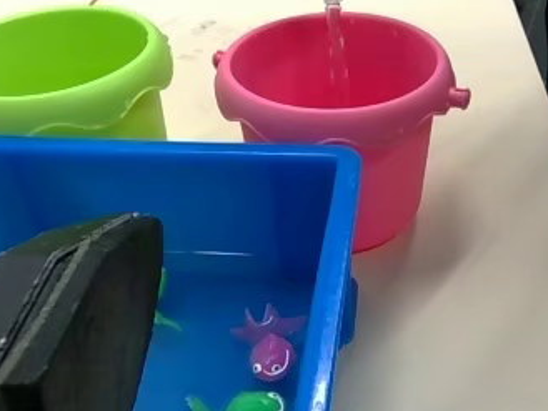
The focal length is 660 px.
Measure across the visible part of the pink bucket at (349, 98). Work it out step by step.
True size ≈ 11.7 cm
Opposite edges: (273, 21), (424, 174)
Size in the image = √((424 − 273)² + (174 − 21)²) = 215 px
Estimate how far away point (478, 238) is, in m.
0.36
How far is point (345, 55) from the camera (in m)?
0.37
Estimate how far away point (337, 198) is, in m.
0.26
